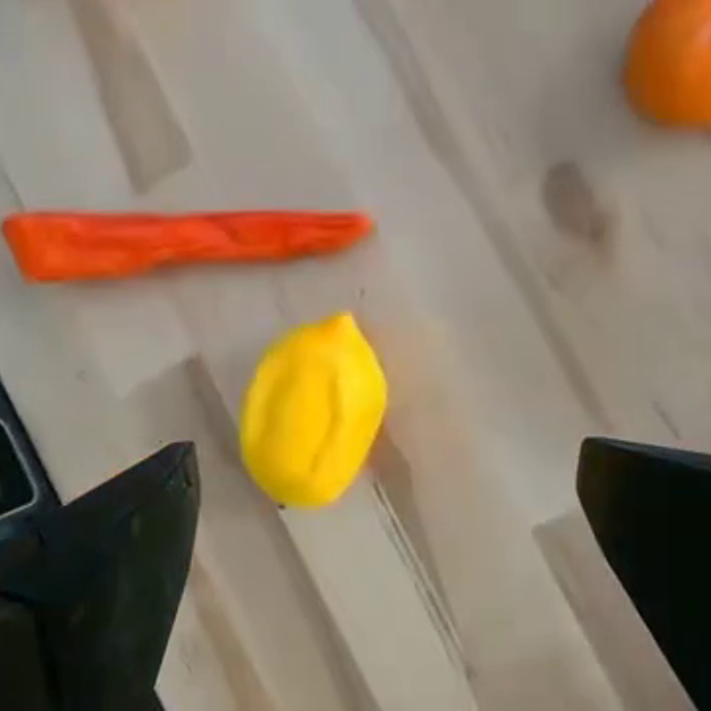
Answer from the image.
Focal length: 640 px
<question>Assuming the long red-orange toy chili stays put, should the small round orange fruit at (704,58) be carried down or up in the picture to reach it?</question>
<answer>down</answer>
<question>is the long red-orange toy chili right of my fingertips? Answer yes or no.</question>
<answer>no</answer>
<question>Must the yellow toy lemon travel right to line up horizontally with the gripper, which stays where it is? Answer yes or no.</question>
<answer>yes</answer>
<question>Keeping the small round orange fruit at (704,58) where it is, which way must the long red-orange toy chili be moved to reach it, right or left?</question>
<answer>right</answer>
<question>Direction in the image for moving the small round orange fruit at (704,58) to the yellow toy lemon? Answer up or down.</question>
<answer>down</answer>
